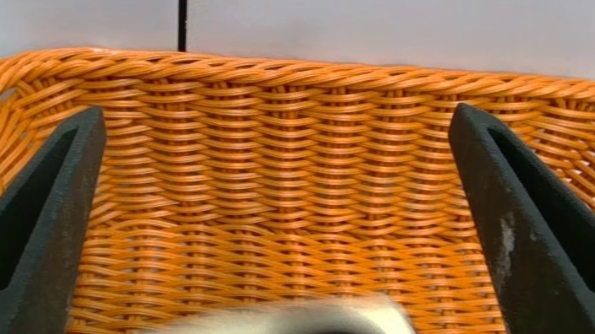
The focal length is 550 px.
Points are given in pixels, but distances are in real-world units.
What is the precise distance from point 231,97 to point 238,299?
0.091 meters

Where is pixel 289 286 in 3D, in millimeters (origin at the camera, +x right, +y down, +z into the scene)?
(-4, 55, 257)

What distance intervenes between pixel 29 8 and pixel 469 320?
232 mm

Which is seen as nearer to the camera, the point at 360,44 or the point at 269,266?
the point at 360,44

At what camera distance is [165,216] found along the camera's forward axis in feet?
0.868

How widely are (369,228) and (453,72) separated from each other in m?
0.084

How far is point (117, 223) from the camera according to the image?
0.856 feet

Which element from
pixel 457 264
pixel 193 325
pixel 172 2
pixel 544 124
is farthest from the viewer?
pixel 457 264

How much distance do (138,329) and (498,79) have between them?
0.190 metres

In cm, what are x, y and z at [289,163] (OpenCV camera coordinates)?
(-0.5, -0.2, 25.3)

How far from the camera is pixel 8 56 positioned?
0.716ft

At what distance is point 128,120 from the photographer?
0.766 ft

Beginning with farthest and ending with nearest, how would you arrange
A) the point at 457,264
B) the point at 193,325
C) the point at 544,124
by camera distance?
the point at 457,264, the point at 544,124, the point at 193,325

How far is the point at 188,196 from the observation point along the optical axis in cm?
25.9

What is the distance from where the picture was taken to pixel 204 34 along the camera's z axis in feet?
0.737

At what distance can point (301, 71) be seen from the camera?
0.764 feet

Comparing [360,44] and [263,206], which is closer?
[360,44]

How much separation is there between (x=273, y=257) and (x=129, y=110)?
0.097m

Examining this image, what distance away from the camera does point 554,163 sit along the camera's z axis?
26.6 centimetres

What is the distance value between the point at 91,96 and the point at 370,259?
0.496 ft

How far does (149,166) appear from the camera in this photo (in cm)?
24.9

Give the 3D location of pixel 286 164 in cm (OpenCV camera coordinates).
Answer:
(-0.6, -0.1, 25.4)
